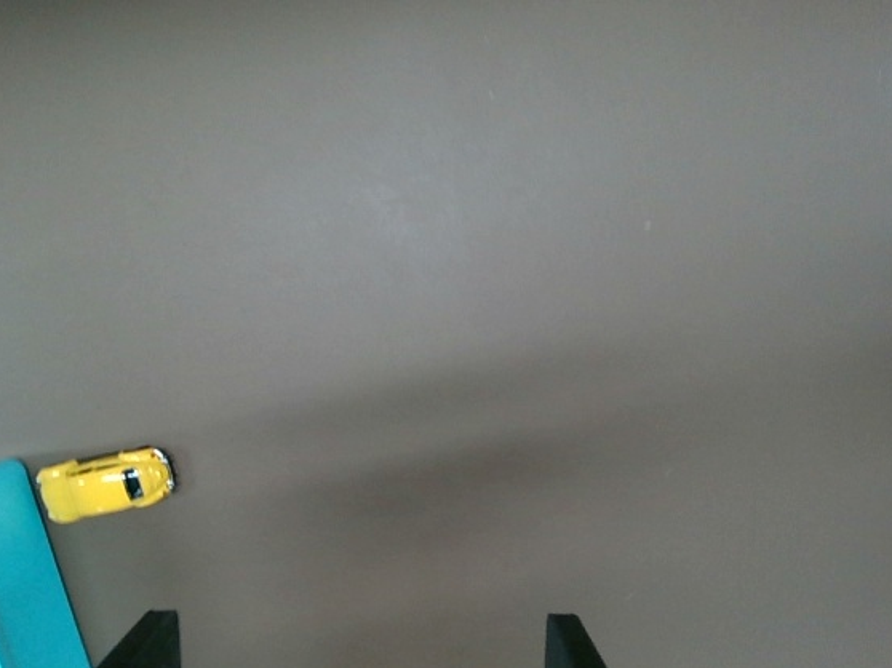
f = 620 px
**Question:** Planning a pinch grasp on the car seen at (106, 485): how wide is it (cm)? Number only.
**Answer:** 4.4

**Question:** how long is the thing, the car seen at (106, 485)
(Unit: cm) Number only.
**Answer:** 10.9

